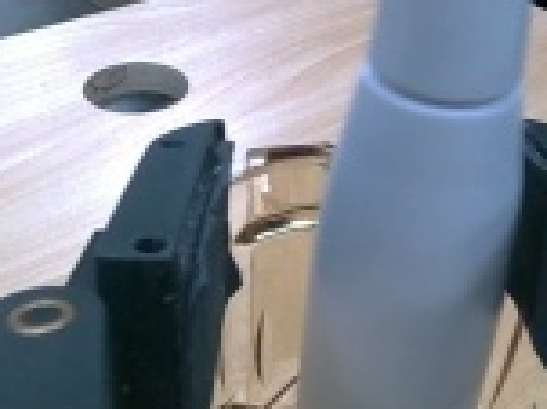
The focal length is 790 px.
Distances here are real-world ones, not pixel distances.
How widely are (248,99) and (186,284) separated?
0.975 ft

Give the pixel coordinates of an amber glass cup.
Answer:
[273,204]

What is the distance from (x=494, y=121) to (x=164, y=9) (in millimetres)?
389

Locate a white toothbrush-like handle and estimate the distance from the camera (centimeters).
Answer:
(425,233), 8.5 centimeters

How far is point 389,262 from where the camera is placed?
0.287 ft

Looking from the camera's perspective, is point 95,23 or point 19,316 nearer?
point 19,316

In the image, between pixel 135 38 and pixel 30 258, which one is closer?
pixel 30 258

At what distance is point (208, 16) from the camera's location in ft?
1.44

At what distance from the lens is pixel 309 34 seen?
1.392ft

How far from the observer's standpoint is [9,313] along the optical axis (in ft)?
0.23

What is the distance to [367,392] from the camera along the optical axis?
96 mm

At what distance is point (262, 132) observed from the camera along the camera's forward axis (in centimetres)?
34.6

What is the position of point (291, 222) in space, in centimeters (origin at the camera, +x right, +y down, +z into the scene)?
(0.4, 0.3, 16.3)

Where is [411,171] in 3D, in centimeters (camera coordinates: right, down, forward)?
(1.4, -0.4, 8.3)

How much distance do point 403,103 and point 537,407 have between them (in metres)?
0.07

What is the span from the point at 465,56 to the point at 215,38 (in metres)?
0.35

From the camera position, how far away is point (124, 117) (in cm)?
35.1

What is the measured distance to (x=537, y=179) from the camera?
3.55 inches

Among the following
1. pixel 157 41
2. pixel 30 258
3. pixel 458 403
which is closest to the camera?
pixel 458 403
